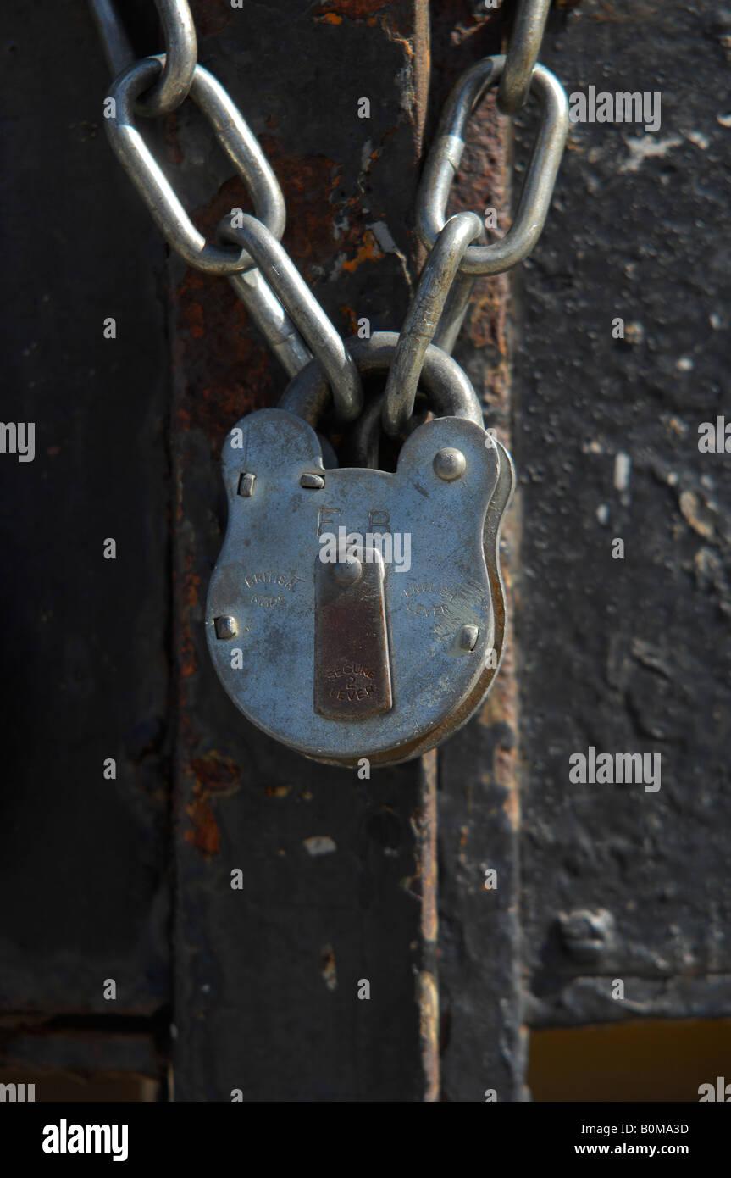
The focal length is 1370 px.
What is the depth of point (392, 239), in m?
0.34
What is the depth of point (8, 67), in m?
0.38
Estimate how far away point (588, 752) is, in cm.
37.7
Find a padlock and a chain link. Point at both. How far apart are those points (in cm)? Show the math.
Padlock: pixel (362, 573), depth ≈ 30.6 cm
Chain link: pixel (425, 317), depth ≈ 30.0 cm
Gap across the image ≈ 5.8 cm
Depth gap = 30.6 − 30.0 = 0.6 cm
Straight-line distance = √(gap across the image² + depth gap²) = √(5.8² + 0.6²) = 5.8 cm
